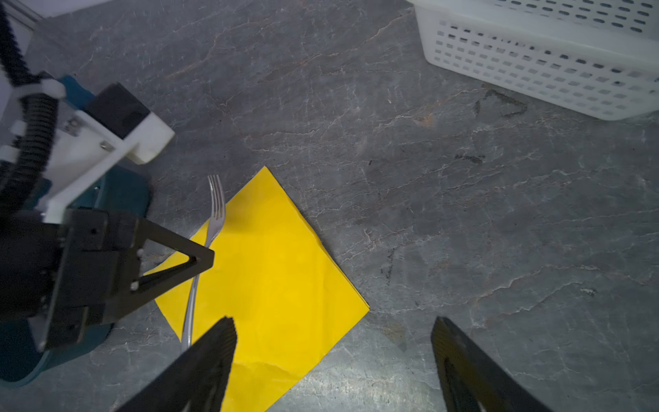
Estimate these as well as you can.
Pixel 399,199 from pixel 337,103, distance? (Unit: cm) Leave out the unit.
13.7
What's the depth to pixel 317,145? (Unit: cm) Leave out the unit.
28.6
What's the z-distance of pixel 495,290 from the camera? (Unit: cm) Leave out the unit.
21.3
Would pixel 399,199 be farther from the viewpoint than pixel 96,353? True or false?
false
